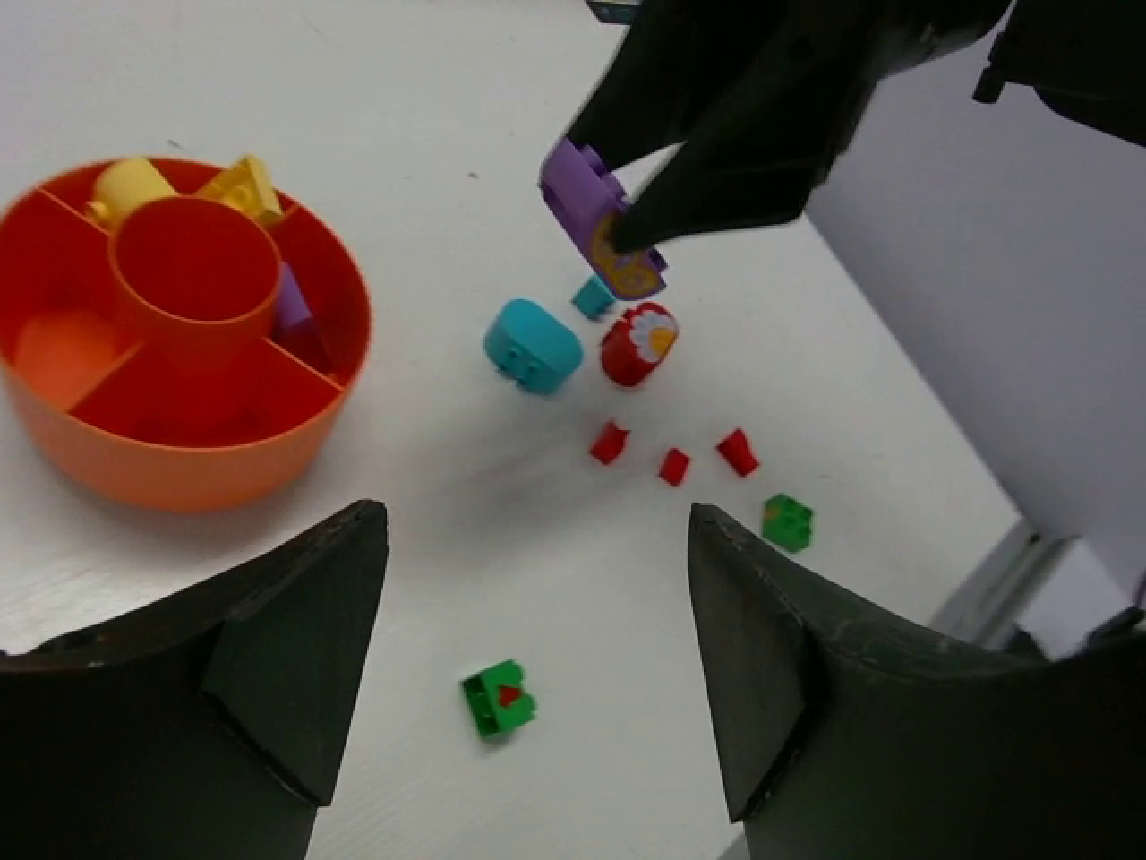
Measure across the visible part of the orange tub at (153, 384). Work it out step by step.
Physical size ≈ 16.0 cm
Opposite edges: (185, 162), (185, 511)
Apparent size = 511 - 162 = 349 px
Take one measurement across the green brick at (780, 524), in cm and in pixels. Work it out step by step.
Physical size ≈ 3.6 cm
Opposite edges: (763, 524), (812, 524)
Apparent size = 812 - 763 = 49 px
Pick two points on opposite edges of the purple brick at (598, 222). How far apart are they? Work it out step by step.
Physical size ≈ 2.2 cm
Opposite edges: (573, 240), (628, 203)
Apparent size = √((628 - 573)² + (240 - 203)²) = 66 px
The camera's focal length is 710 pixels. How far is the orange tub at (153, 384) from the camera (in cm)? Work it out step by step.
Depth = focal length × physical size / apparent size = 710 × 16.0 / 349 = 32.6 cm
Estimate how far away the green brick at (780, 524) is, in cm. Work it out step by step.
Depth = focal length × physical size / apparent size = 710 × 3.6 / 49 = 52.2 cm
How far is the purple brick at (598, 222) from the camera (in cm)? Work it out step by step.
Depth = focal length × physical size / apparent size = 710 × 2.2 / 66 = 23.7 cm
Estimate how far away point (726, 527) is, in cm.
12.5
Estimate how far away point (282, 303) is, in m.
0.325
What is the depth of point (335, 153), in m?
0.491
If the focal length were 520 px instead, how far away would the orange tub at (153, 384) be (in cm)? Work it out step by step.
Depth = focal length × physical size / apparent size = 520 × 16.0 / 349 = 23.8 cm
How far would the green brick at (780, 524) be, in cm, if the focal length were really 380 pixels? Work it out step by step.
Depth = focal length × physical size / apparent size = 380 × 3.6 / 49 = 27.9 cm
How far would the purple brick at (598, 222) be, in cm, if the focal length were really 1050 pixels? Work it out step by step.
Depth = focal length × physical size / apparent size = 1050 × 2.2 / 66 = 35.0 cm
